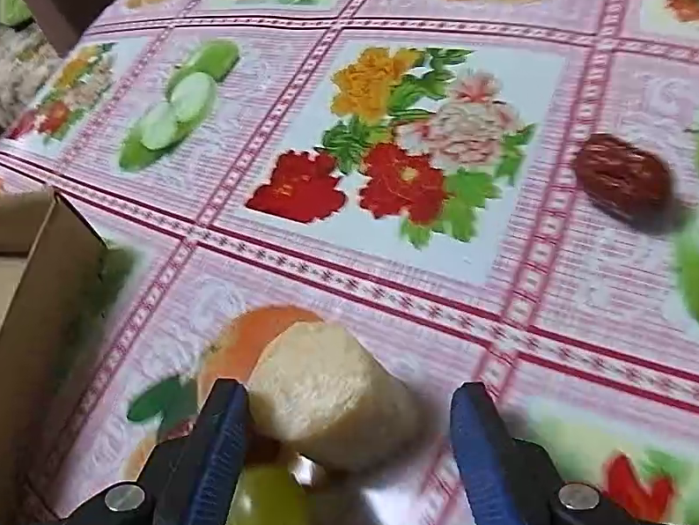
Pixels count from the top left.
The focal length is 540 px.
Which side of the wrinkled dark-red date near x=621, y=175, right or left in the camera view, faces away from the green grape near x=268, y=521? Right
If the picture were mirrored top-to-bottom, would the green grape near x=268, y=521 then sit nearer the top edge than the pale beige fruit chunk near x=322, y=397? Yes
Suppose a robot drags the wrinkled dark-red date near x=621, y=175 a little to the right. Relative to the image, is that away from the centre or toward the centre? Away from the centre
